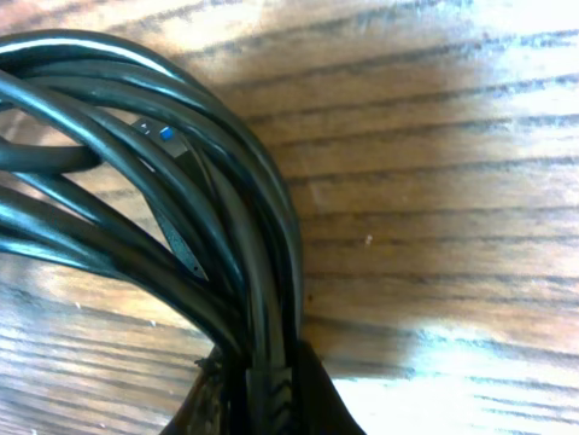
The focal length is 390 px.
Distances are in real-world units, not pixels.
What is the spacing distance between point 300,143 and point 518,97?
0.04 metres

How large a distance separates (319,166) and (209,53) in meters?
0.03

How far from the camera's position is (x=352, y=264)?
88mm

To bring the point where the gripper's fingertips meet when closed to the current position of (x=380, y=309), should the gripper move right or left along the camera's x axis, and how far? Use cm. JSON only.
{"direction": "right", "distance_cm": 2.4}

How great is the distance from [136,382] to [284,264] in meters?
0.06

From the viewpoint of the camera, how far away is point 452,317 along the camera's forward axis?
0.09 m

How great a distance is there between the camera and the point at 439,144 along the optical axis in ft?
0.25

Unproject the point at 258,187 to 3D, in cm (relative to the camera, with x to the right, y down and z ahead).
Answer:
(-0.6, -0.6, 8.0)

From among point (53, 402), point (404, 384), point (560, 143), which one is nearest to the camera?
point (560, 143)

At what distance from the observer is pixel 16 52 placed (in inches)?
3.22

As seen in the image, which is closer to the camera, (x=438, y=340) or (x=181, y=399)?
(x=438, y=340)

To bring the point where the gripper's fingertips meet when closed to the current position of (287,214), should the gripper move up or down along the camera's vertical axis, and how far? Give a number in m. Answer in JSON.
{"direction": "up", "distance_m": 0.035}

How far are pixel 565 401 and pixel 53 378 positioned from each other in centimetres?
13.8

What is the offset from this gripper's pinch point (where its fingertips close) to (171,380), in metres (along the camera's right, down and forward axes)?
(-0.030, 0.011, 0.014)

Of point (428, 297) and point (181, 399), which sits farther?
point (181, 399)

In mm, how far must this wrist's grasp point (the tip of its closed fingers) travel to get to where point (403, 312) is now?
32

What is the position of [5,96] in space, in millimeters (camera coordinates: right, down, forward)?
(-55, -24, 73)

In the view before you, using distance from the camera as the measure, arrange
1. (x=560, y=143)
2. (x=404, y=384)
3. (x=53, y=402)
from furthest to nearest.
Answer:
1. (x=53, y=402)
2. (x=404, y=384)
3. (x=560, y=143)

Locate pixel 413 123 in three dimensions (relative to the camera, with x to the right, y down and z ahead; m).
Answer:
(0.024, -0.018, 0.077)

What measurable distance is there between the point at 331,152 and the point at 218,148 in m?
0.02

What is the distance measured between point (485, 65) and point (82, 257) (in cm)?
8.5

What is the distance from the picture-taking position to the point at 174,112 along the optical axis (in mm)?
77

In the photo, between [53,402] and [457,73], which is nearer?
[457,73]

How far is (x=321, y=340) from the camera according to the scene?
0.311 ft

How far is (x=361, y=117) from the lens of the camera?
7.9 centimetres

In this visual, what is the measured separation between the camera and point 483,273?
0.08m

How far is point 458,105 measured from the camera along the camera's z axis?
74mm
